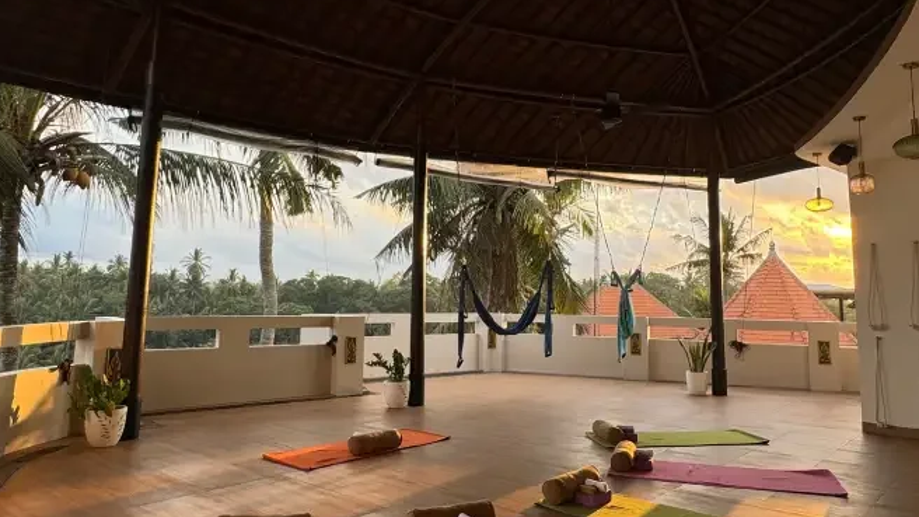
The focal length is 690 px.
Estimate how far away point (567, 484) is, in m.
4.73
